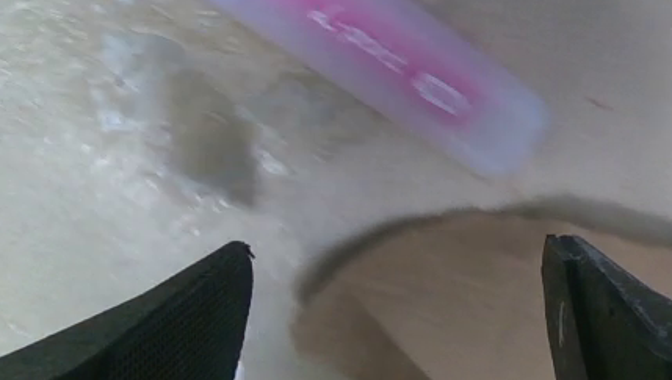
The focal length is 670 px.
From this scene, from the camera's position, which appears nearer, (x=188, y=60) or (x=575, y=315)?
(x=575, y=315)

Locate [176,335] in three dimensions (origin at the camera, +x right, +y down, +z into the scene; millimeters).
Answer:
(-23, 21, 105)

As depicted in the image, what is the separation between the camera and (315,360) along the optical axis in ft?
0.61

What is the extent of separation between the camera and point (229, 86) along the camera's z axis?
15.2cm

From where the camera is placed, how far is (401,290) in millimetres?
175

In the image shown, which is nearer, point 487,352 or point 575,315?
point 575,315

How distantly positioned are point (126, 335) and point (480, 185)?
9.8 cm

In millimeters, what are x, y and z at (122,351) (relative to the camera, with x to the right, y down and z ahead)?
(-26, 20, 90)

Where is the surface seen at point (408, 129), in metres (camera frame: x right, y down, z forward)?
(0.017, -0.014, 0.156)

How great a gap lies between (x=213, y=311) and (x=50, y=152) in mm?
61

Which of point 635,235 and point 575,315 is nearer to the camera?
point 575,315

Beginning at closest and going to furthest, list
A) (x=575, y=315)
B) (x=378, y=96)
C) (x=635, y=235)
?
(x=575, y=315)
(x=378, y=96)
(x=635, y=235)

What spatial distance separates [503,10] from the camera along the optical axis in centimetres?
14.6

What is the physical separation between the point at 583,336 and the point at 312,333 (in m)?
0.08

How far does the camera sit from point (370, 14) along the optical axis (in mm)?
131

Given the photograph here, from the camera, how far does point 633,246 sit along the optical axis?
0.18m

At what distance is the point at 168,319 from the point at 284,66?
6.7 centimetres

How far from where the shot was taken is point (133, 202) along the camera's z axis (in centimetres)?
16.4

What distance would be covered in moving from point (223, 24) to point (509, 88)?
6.5 cm

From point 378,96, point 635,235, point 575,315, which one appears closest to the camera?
point 575,315

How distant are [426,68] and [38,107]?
8.2 cm

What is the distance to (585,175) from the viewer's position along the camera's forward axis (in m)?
0.17

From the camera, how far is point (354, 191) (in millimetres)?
166
